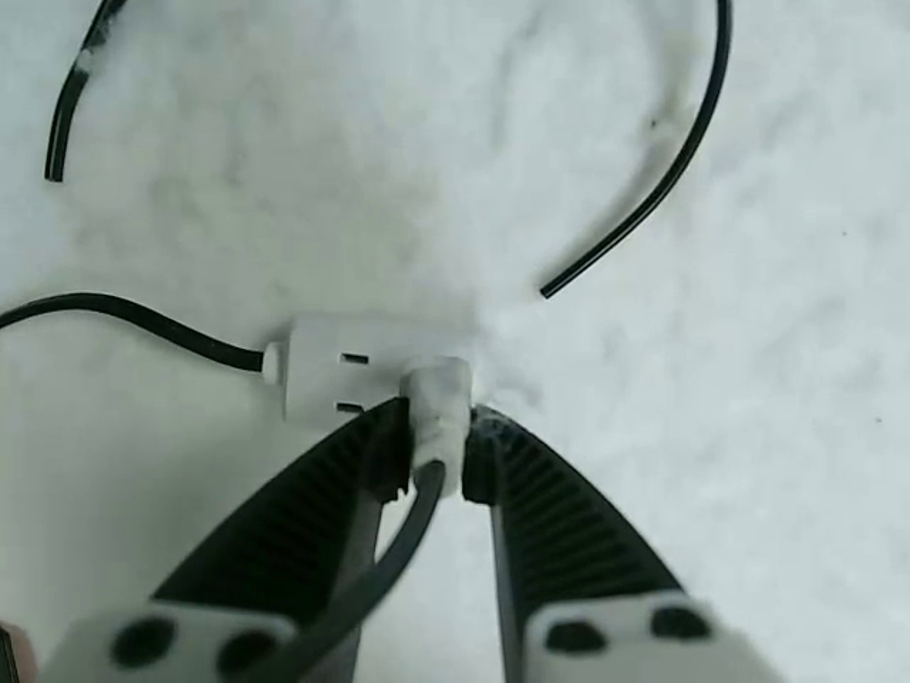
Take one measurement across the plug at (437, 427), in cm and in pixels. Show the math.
True span ~ 1.2 cm
Edges: (411, 427), (469, 427)
Span in pixels = 469 - 411 = 58 px
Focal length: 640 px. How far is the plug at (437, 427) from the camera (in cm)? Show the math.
Distance = focal length * true span / span in pixels = 640 * 1.2 / 58 = 13.2 cm
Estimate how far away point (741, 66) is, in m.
0.153
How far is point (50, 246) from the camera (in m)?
0.175
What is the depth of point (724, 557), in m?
0.165
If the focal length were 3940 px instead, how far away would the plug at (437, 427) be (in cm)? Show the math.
Distance = focal length * true span / span in pixels = 3940 * 1.2 / 58 = 81.5 cm
